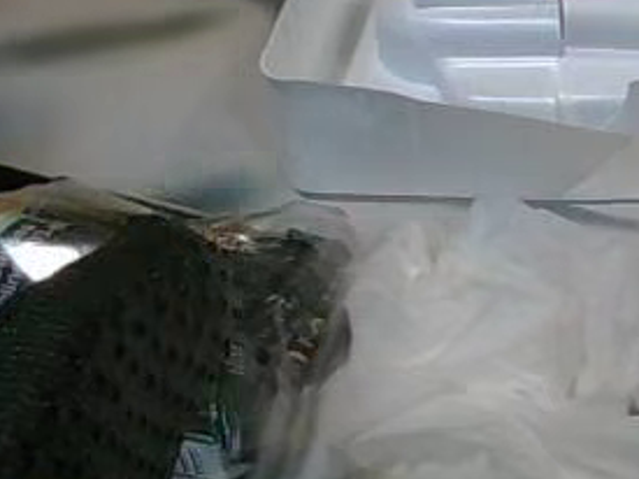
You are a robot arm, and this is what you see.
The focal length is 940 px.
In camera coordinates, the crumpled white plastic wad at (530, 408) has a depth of 11.0 centimetres.
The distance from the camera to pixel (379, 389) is 11.7 centimetres.
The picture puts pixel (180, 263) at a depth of 9.2 centimetres.
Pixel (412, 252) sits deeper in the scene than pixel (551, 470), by 2.4 centimetres.
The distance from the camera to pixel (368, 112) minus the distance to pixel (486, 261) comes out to 3.8 centimetres.
